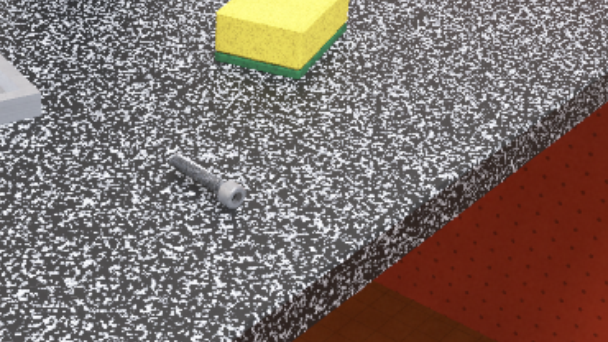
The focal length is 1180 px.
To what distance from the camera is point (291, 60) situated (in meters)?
0.711

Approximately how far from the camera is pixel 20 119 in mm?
651

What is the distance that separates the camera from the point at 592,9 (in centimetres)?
85.4

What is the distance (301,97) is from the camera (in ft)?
2.286

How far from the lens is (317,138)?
0.655m
